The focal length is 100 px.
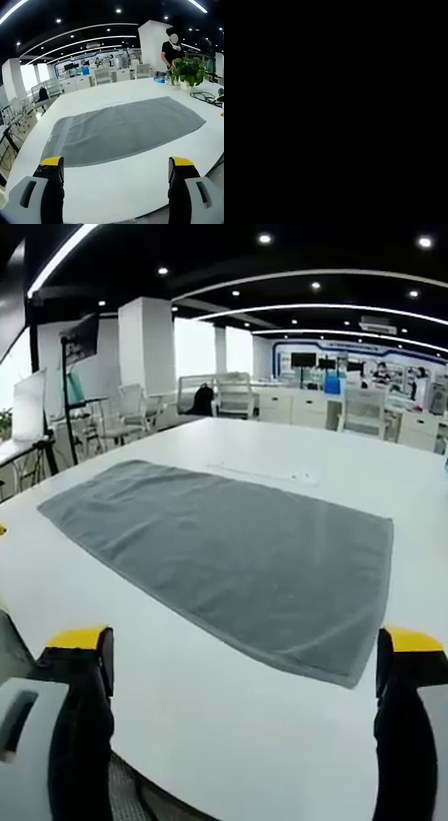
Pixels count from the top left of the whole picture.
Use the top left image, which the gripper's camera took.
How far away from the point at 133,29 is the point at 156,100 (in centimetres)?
555.2

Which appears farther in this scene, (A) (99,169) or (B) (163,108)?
(B) (163,108)

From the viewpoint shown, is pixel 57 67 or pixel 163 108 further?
pixel 57 67

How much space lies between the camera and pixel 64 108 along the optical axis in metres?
0.693

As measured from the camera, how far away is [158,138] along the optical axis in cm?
30.6

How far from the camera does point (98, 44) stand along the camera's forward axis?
5347 mm

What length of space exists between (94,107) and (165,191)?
0.563 meters

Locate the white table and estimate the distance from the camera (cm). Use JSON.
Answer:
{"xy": [128, 191], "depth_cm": 17.3}

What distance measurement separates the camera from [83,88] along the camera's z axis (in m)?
2.905

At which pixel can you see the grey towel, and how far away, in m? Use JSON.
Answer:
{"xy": [124, 131], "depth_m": 0.376}

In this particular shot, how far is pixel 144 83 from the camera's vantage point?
3.210 ft

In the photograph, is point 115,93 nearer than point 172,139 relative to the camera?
No

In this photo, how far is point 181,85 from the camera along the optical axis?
29.10 inches

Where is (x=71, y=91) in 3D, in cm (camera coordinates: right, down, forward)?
(-129.3, -63.6, 290.3)

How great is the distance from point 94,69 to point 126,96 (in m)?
2.528

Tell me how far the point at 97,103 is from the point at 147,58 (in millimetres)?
3474

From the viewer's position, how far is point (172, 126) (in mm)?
340

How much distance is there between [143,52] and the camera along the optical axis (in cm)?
323.9

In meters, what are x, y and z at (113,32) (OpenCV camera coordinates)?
(-0.052, -4.350, 4.143)
